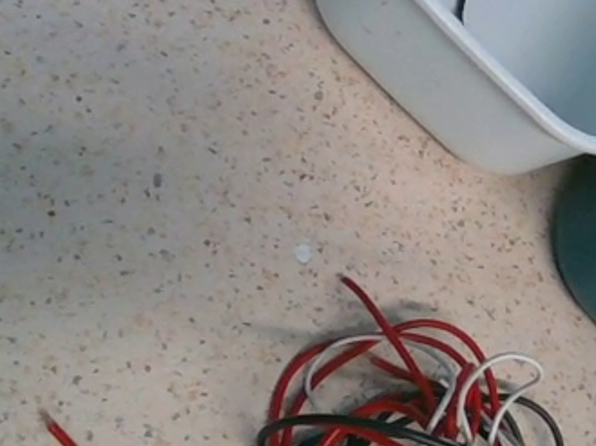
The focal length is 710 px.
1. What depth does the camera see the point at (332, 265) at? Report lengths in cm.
approx. 28.4 cm
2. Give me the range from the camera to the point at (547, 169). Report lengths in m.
approx. 0.356 m
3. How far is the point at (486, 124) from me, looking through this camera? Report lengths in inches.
approx. 11.5 in
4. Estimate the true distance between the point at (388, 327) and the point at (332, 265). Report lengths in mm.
approx. 34 mm
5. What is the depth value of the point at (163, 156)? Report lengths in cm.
approx. 26.3 cm
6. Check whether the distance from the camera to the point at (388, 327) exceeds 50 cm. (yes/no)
no
